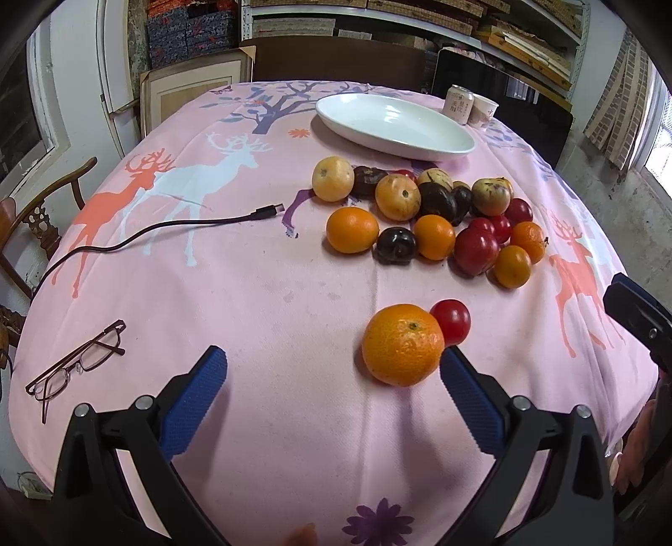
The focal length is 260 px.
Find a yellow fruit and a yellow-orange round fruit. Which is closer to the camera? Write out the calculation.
Yellow fruit: at (334, 173), depth ≈ 21.9 cm
Yellow-orange round fruit: at (353, 228), depth ≈ 18.5 cm
Compare the depths: 18.5 < 21.9
Closer to the camera: yellow-orange round fruit
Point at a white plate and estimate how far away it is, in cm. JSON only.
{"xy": [383, 124], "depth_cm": 37.5}
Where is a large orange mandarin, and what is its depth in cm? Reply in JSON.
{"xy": [402, 344], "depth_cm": 12.3}
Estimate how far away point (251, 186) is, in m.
0.248
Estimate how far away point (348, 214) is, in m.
0.188
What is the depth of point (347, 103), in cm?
38.7
